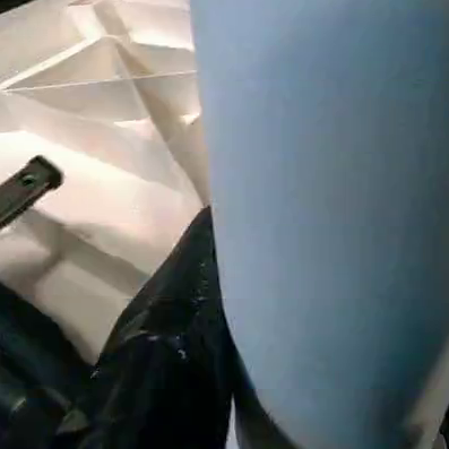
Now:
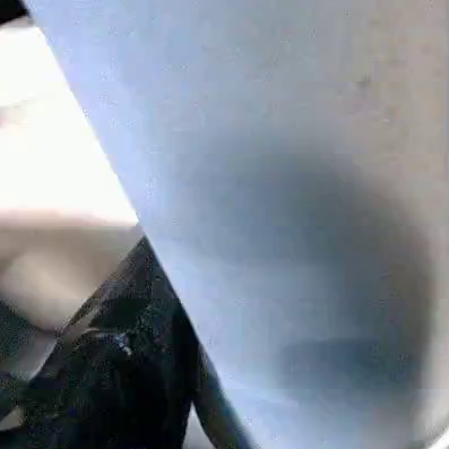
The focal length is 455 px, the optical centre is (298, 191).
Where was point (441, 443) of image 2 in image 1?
out of view
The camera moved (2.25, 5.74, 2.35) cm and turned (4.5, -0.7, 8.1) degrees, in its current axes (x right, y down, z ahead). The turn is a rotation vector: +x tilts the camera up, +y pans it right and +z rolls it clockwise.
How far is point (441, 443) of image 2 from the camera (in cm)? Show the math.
Match in image 1: out of view, so can't triangulate
Depth by eye ≈ 7.2 cm
